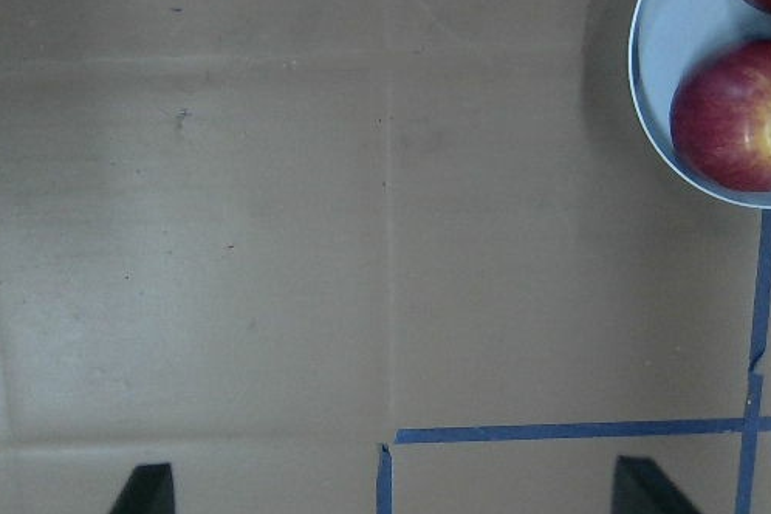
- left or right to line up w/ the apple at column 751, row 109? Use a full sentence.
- In this image, the apple at column 751, row 109 sits on the gripper's right.
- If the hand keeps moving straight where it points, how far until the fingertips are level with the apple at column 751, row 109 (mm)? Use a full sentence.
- For the fingertips to be even with the apple at column 751, row 109, the arm must advance 203 mm.
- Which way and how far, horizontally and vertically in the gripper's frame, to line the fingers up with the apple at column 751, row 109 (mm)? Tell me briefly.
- Shift 194 mm to the right and 94 mm up.
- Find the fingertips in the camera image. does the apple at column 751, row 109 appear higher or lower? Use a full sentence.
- The apple at column 751, row 109 is higher in the camera image.
